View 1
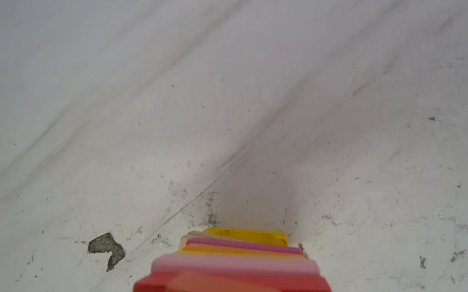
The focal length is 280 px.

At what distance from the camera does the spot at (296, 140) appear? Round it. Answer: About 22 cm
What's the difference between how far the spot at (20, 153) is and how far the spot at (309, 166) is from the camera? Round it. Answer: About 4 cm
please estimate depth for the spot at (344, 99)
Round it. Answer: About 22 cm
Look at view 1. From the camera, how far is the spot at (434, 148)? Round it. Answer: About 20 cm
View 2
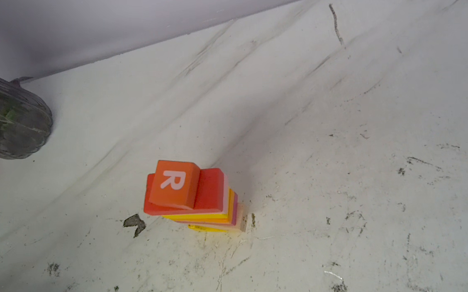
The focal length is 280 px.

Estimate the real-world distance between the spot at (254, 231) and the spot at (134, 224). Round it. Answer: About 16 cm
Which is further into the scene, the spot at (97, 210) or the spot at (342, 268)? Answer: The spot at (97, 210)
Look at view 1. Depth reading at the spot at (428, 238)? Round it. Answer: About 19 cm
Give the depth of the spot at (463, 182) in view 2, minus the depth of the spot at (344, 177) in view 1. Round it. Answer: 8 cm
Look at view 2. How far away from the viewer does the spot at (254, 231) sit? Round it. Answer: About 32 cm
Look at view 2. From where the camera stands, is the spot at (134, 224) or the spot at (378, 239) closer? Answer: The spot at (378, 239)
